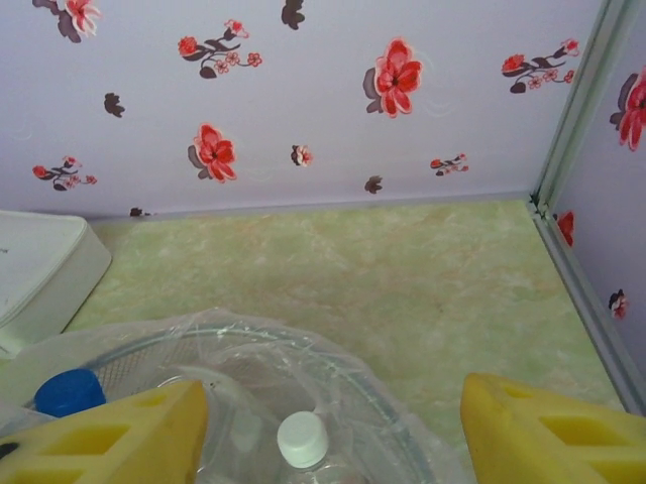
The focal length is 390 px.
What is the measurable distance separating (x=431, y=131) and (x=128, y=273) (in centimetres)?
57.0

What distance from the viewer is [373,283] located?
60.8 centimetres

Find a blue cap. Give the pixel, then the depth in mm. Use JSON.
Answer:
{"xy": [70, 391], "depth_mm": 211}

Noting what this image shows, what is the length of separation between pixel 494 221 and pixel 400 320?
0.261 m

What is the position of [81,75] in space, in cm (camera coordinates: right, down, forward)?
(-38.1, -26.1, 60.5)

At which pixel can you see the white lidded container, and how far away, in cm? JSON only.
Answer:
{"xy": [40, 273], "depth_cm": 56.8}

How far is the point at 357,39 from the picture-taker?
55.9 cm

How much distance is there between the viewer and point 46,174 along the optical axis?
742 millimetres

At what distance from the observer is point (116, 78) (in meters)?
0.608

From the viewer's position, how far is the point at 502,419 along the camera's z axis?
0.073 m

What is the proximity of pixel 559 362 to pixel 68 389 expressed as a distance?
0.523 meters

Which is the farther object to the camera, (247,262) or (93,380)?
(247,262)

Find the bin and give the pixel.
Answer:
[203,338]

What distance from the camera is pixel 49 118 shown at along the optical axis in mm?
658

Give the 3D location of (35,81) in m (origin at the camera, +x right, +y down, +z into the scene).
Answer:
(-0.458, -0.255, 0.614)

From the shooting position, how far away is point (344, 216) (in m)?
0.719

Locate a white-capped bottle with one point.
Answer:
(304, 440)

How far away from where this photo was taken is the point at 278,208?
0.759 meters

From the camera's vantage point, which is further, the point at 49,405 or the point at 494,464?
the point at 49,405

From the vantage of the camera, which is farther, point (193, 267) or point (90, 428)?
point (193, 267)
